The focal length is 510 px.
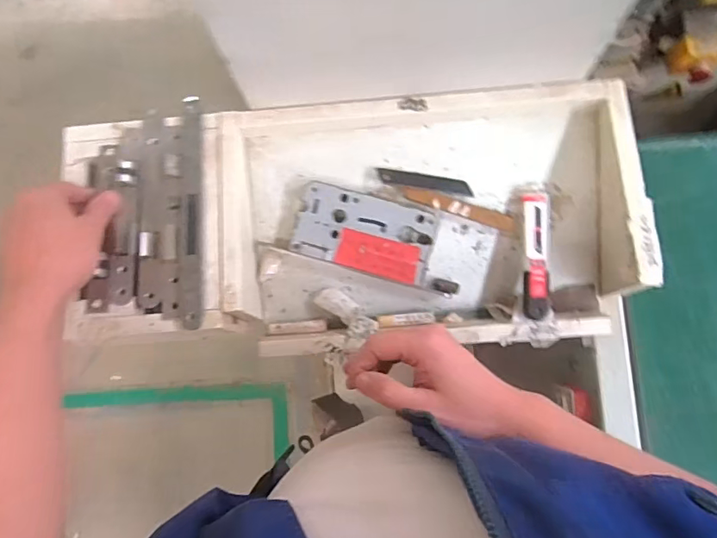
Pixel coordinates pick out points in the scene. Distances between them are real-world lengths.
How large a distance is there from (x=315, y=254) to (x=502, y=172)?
8.33 inches

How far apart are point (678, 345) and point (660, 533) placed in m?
0.597

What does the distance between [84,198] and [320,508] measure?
363 millimetres

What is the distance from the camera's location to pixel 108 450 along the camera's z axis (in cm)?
160.8

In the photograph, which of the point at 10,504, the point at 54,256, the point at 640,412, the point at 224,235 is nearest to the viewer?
the point at 10,504

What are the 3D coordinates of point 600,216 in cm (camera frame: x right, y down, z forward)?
(25.0, -5.4, 52.6)

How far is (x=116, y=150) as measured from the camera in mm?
515

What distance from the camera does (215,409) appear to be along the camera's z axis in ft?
5.742

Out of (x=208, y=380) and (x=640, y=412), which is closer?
(x=640, y=412)

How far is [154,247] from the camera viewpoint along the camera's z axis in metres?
0.480

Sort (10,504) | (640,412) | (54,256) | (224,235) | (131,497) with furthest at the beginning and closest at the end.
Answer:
(131,497) → (640,412) → (224,235) → (54,256) → (10,504)

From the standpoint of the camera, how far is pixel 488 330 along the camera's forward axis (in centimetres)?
52.4

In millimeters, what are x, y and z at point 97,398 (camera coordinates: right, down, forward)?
(-820, 408, 1600)

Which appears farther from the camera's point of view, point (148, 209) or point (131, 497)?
point (131, 497)

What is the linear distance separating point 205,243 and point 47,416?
0.194m

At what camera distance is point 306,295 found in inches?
21.63

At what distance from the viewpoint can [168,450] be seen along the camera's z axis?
1.688 metres

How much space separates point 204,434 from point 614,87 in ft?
5.362

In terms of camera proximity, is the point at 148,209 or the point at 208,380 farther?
the point at 208,380

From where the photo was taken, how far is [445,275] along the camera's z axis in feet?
1.778

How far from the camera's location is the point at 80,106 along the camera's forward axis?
6.373 feet

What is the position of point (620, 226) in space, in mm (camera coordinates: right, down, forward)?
(249, -40, 483)

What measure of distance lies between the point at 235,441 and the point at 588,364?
1356 millimetres
